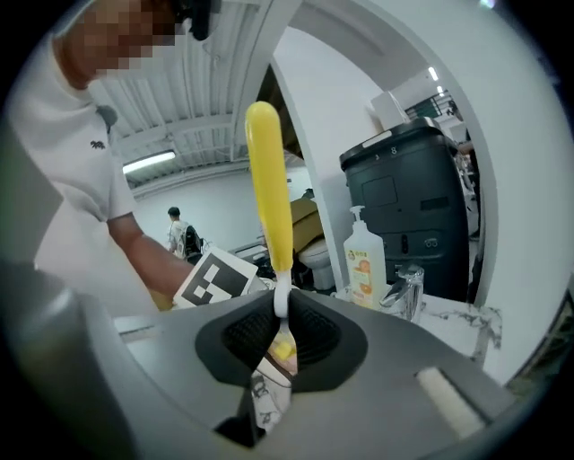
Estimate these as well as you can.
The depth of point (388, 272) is 1.9 feet.
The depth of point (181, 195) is 9.5 feet.
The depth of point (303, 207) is 4.4 feet.
